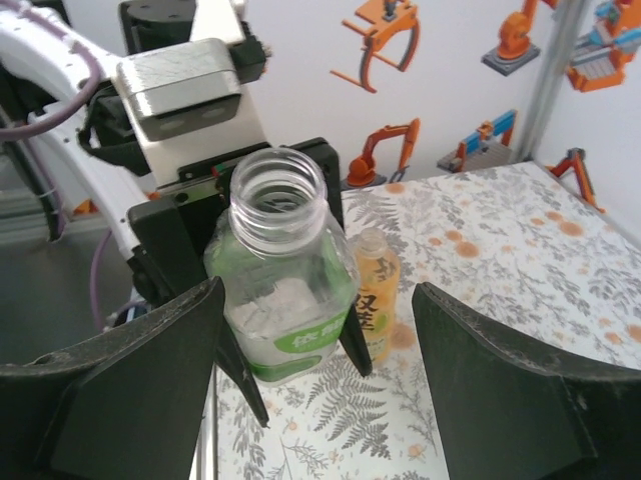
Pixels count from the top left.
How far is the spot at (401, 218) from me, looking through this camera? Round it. about 75 centimeters
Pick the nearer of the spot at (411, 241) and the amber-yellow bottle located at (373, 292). the amber-yellow bottle located at (373, 292)
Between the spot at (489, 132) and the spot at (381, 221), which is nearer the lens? the spot at (381, 221)
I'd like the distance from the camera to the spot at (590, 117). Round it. about 76 centimeters
